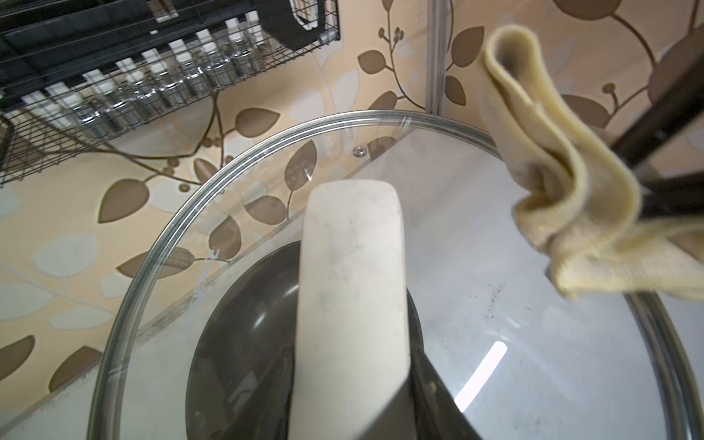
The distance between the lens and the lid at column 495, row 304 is 37.4 cm.
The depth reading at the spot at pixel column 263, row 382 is 7.3 cm.
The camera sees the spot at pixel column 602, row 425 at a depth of 27.7 cm.
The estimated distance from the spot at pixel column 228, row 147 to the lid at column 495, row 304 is 51.7 cm.
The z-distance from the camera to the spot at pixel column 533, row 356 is 32.7 cm.
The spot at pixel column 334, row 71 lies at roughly 50.6 cm from the camera.
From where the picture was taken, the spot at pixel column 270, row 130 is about 48.5 cm away.
